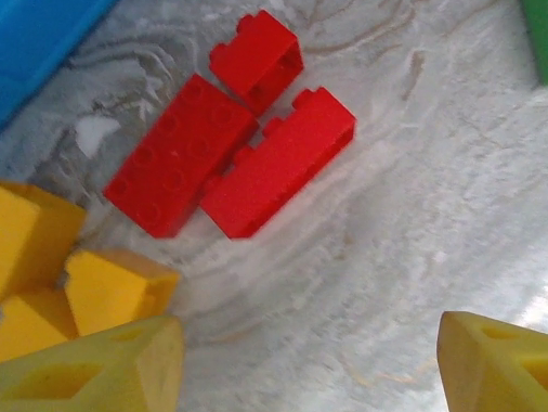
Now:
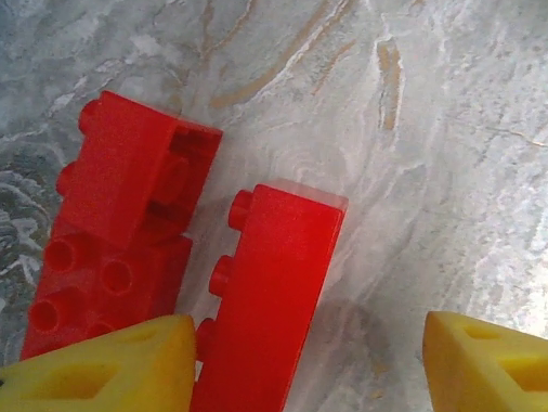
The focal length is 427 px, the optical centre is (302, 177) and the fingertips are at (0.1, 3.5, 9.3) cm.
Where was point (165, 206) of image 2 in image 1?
[261, 91]
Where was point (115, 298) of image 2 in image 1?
[216, 127]
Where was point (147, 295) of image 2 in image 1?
[235, 132]
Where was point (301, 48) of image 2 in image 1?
[369, 37]
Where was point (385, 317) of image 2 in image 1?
[363, 210]
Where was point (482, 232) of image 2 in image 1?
[438, 177]
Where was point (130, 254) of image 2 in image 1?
[237, 104]
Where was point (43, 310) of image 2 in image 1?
[168, 120]
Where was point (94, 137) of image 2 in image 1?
[249, 31]
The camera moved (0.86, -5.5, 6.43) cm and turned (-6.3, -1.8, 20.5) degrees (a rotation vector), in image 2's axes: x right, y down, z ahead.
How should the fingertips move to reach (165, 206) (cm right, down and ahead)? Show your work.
In image 1: (261, 91)
Lens distortion: small
With the camera's turn undone = (261, 91) rotated by (6.3, 1.8, -20.5) degrees = (237, 60)
Disparity in y = 60 - 206 = -146 px
Pixels from centre = 60 - 177 = -117 px
Depth = (focal length * move down - pixels from centre * move ahead) / disparity = (427 * (-5.5) - (-117) * 6.43) / (-146) = (-2348.5 - (-752.31)) / (-146) = -1596.19 / (-146) = 10.9 cm
Right of the camera = (x - centre x) * depth / focal length = (165 - 302) * 10.9 / 427 = -3.5 cm
Down from the camera = (y - centre y) * depth / focal length = (206 - 177) * 10.9 / 427 = 0.7 cm
Offset = (right, down, depth) - fingertips = (-3.5, 0.7, 10.9) - (0.1, 3.5, 9.3) = (-3.6, -2.8, 1.6) cm
Between the fingers? no
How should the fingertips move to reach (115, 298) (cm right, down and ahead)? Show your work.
In image 1: (216, 127)
Lens distortion: small
With the camera's turn undone = (216, 127) rotated by (6.3, 1.8, -20.5) degrees = (208, 112)
Disparity in y = 112 - 298 = -186 px
Pixels from centre = 112 - 177 = -65 px
Depth = (focal length * move down - pixels from centre * move ahead) / disparity = (427 * (-5.5) - (-65) * 6.43) / (-186) = (-2348.5 - (-417.95)) / (-186) = -1930.55 / (-186) = 10.4 cm
Right of the camera = (x - centre x) * depth / focal length = (115 - 302) * 10.4 / 427 = -4.6 cm
Down from the camera = (y - centre y) * depth / focal length = (298 - 177) * 10.4 / 427 = 2.9 cm
Offset = (right, down, depth) - fingertips = (-4.6, 2.9, 10.4) - (0.1, 3.5, 9.3) = (-4.7, -0.6, 1.1) cm
Between the fingers? maybe
